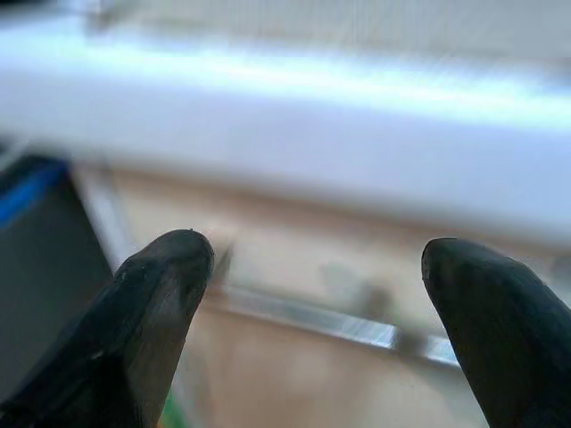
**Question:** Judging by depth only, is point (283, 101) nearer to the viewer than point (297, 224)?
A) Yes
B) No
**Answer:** A

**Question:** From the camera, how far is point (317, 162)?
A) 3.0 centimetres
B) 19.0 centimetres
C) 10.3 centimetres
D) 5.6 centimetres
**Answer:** C

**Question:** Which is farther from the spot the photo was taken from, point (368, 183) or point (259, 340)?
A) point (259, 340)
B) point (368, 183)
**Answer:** A

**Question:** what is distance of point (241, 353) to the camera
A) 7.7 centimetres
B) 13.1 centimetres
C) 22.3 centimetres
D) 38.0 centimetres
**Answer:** C

